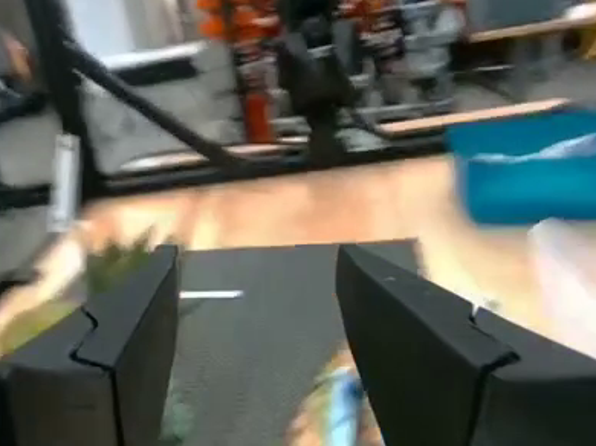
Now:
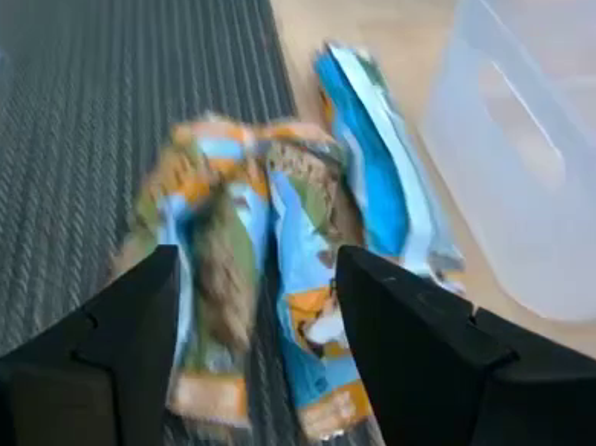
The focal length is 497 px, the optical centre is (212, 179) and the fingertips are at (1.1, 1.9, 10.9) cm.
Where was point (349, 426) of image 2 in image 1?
out of view
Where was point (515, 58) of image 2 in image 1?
[575, 283]
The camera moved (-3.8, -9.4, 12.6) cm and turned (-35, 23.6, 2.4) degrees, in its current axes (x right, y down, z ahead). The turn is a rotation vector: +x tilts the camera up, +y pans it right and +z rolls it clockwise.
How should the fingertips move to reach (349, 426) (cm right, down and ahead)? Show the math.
In image 1: out of view, so can't triangulate
Depth by eye ~ 17.3 cm
Right of the camera = (x - centre x) * depth / focal length = (349 - 212) * 17.3 / 497 = 4.8 cm
Down from the camera = (y - centre y) * depth / focal length = (426 - 179) * 17.3 / 497 = 8.6 cm
From the fingertips = (right, down, depth) - fingertips = (4.8, 8.6, 17.3) - (1.1, 1.9, 10.9) = (3.7, 6.7, 6.4) cm
Is that point where the fingertips would close? no
